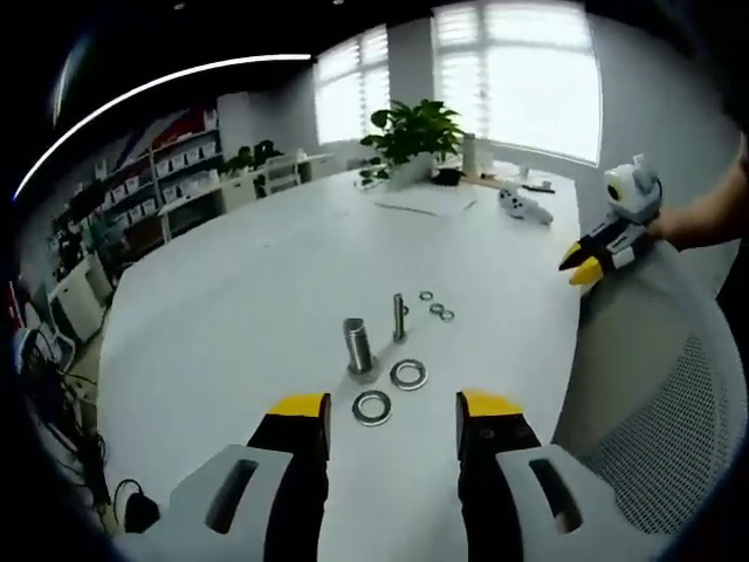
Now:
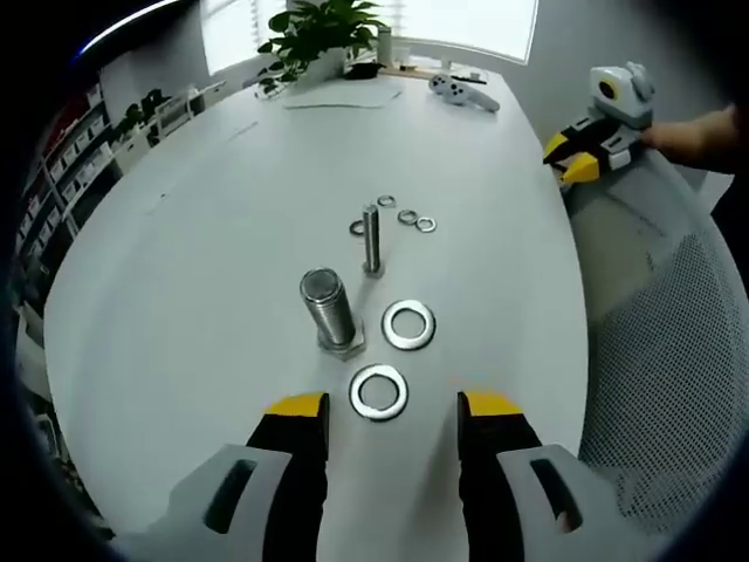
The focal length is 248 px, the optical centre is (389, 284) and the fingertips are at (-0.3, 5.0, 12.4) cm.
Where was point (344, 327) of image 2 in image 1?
[365, 360]
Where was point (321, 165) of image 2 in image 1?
[389, 260]
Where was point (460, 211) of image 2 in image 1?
[479, 309]
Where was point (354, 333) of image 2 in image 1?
[370, 368]
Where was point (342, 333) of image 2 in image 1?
[363, 364]
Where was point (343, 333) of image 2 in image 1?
[364, 364]
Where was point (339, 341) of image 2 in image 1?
[361, 369]
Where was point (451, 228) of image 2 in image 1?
[466, 322]
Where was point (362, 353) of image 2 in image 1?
[373, 383]
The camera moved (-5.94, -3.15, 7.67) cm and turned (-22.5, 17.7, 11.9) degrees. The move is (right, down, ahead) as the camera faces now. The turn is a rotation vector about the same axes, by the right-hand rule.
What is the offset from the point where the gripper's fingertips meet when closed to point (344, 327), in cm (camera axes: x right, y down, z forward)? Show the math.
Match in image 1: (365, 360)
Lens distortion: small
Without the rotation = (365, 360) rotated by (22.5, -17.7, -11.9) degrees = (292, 274)
Disparity in y = 274 − 327 = -53 px
Pixels from centre = 274 − 284 = -10 px
Depth = (focal length × move down − pixels from centre × move ahead) ÷ disparity = (248 × (-3.15) − (-10) × 7.67) ÷ (-53) = (-781.2 − (-76.7)) ÷ (-53) = -704.5 ÷ (-53) = 13.3 cm
Right of the camera = (x − centre x) × depth ÷ focal length = (344 − 389) × 13.3 ÷ 248 = -2.4 cm
Down from the camera = (y − centre y) × depth ÷ focal length = (327 − 284) × 13.3 ÷ 248 = 2.3 cm
From the fingertips = (right, down, depth) − fingertips = (-2.4, 2.3, 13.3) − (-0.3, 5.0, 12.4) = (-2.1, -2.7, 0.9) cm
Would the fingertips close on that exact spot? no
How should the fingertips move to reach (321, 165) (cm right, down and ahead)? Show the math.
Match in image 1: (389, 260)
Lens distortion: too large to triangulate
Depth ≈ 27.4 cm
Right of the camera ≈ -8.4 cm
Down from the camera ≈ -14.8 cm
From the fingertips = (right, down, depth) − fingertips = (-8.4, -14.8, 27.4) − (-0.3, 5.0, 12.4) = (-8.1, -19.8, 15.0) cm
Would the fingertips close on that exact spot? no
